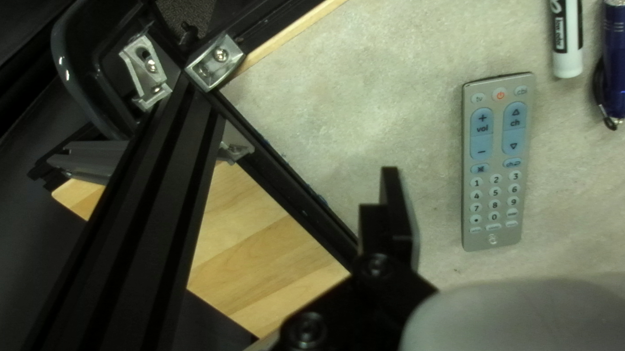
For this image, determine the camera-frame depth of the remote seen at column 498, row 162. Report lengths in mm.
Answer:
Somewhere near 335 mm.
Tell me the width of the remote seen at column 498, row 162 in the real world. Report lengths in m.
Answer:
Probably around 0.049 m.
